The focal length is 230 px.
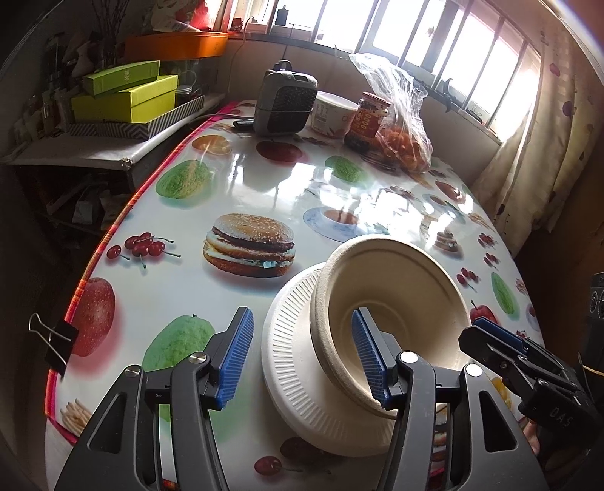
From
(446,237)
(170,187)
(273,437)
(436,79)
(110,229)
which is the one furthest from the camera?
(436,79)

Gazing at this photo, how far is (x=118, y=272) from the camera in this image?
6.83 inches

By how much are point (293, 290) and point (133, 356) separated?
0.15 metres

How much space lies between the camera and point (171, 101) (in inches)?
15.15

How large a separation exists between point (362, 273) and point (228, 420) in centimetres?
14.9

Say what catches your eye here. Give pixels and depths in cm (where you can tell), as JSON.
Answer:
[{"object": "binder clip", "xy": [56, 340]}, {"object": "table", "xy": [264, 181], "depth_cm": 31.0}, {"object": "white cup", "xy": [332, 113], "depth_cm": 43.7}, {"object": "grey heater", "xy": [287, 102], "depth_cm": 34.8}, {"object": "red jar", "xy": [367, 120], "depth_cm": 41.2}]

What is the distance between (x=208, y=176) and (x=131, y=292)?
187 millimetres

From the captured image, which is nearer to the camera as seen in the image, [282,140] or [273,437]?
[273,437]

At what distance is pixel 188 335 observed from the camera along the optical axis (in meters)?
0.16

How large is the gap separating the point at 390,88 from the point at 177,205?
52.1cm

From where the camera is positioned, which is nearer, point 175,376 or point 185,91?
point 175,376

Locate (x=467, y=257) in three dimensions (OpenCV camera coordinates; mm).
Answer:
(297, 7, 335)

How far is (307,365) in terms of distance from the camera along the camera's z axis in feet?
0.52

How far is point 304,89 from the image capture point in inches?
13.51

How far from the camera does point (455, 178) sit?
565mm

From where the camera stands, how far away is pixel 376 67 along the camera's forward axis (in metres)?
0.39

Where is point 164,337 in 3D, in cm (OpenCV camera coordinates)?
(-11.0, 6.8, 15.6)

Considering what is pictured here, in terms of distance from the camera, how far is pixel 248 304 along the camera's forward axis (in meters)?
0.20
